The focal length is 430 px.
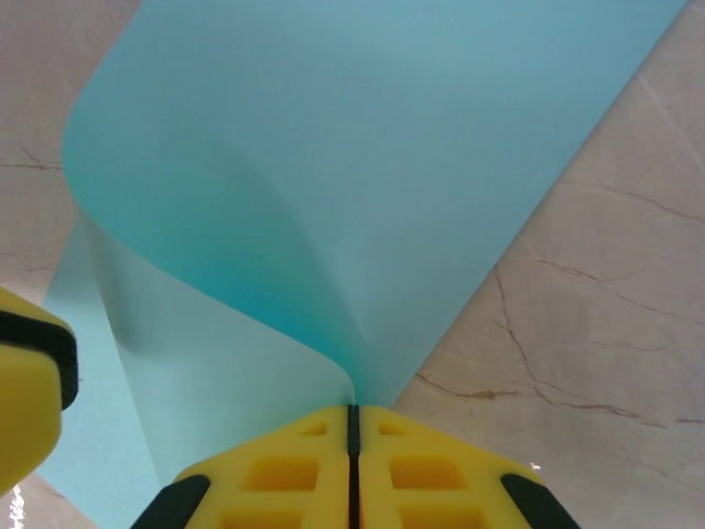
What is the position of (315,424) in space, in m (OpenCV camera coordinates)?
(-0.006, 0.029, 0.080)

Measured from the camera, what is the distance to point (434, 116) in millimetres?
87

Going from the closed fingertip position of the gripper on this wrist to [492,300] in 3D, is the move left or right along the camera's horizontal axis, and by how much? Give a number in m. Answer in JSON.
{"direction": "right", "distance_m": 0.029}

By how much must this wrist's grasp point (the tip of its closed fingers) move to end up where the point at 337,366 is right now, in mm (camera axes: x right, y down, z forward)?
(-4, -12, 7)

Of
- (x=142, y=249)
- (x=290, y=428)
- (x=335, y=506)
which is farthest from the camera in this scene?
(x=142, y=249)

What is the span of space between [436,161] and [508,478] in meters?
0.058

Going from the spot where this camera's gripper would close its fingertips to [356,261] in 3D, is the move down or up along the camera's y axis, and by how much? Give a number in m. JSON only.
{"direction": "up", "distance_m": 0.036}

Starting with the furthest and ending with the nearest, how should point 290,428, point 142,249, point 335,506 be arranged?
point 142,249
point 290,428
point 335,506

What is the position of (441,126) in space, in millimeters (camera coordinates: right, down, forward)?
(19, -28, 87)

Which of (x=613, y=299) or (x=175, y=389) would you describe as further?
(x=175, y=389)

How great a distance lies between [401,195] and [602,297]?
0.044 m

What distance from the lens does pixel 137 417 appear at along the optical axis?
12.0 centimetres

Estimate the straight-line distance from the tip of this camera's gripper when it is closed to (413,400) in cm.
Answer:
1.5

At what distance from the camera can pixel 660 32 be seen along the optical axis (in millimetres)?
75

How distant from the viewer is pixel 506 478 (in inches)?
2.38

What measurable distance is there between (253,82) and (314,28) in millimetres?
17

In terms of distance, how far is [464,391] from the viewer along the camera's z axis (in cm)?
9.4

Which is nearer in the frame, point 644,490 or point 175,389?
point 644,490

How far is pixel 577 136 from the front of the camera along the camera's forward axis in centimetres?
8.1

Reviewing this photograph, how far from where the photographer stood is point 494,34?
3.21 inches

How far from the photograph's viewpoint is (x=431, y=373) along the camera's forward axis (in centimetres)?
9.6

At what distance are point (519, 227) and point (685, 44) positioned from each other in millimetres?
41

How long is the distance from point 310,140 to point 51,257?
8.2 cm

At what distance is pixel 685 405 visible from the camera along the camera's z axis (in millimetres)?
83

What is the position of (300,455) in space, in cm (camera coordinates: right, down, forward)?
(-0.8, 3.0, 6.9)

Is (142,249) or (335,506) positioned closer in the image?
(335,506)

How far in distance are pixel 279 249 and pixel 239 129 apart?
0.029 m
